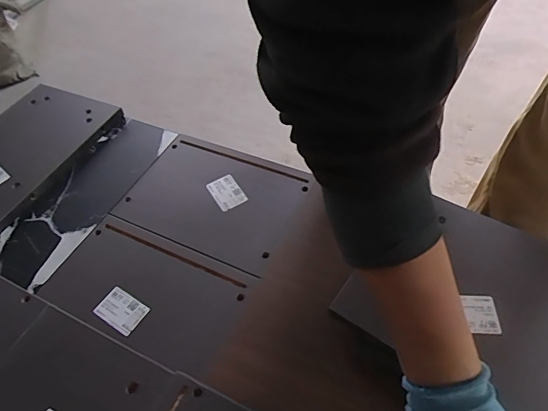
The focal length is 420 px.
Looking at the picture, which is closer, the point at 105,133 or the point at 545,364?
the point at 545,364

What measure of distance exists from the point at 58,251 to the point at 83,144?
0.208 metres

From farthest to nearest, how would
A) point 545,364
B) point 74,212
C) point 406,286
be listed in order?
point 74,212 > point 545,364 > point 406,286

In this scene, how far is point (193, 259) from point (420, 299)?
297mm

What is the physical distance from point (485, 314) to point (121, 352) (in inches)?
15.20

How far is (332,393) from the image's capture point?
43.3 centimetres

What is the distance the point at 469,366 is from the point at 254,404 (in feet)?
0.700

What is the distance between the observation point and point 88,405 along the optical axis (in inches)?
16.89

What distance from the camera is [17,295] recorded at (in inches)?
20.08

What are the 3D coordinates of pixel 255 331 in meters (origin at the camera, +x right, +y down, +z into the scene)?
(-0.021, 0.142, 0.481)

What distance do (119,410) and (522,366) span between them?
1.295 ft

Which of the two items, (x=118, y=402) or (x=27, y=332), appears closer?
(x=118, y=402)

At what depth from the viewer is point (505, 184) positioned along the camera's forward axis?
73.0cm

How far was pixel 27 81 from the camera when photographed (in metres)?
1.636

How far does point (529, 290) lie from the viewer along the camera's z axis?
45.4 centimetres

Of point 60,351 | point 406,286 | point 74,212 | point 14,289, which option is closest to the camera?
point 406,286

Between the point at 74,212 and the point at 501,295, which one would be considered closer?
the point at 501,295

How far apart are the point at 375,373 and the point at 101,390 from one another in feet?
0.936

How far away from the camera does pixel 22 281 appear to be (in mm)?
543

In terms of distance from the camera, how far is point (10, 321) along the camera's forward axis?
48.8 cm

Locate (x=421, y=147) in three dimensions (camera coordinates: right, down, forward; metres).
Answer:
(0.093, -0.037, 0.274)

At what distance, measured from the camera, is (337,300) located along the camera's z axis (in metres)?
0.452

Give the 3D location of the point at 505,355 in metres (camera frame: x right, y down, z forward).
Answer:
(0.222, 0.144, 0.418)
